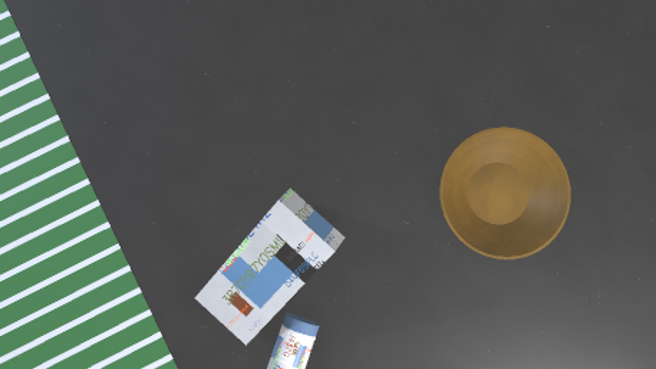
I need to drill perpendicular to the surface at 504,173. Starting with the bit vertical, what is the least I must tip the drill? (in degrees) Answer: 1
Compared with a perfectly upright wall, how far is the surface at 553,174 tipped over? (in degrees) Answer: 43
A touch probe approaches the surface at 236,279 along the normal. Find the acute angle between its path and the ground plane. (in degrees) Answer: 57
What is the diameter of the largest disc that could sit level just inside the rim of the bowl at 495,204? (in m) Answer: 0.17
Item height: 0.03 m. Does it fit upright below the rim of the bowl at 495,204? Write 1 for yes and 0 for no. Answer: 1
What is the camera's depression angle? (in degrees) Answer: 88
